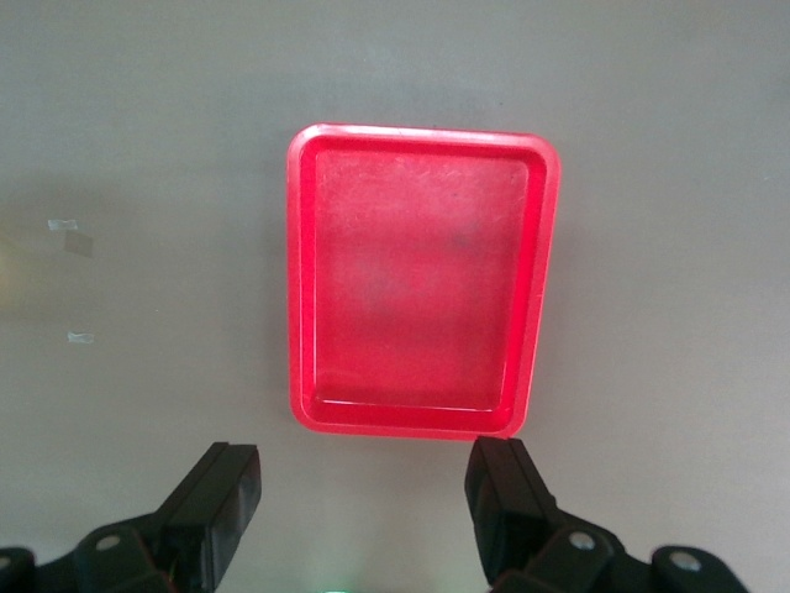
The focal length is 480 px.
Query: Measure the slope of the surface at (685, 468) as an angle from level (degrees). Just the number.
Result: 0
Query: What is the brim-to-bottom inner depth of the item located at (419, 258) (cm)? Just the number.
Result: 2.6
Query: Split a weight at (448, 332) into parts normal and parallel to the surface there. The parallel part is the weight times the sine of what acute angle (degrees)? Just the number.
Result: 0
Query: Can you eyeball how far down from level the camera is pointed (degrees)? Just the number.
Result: 74
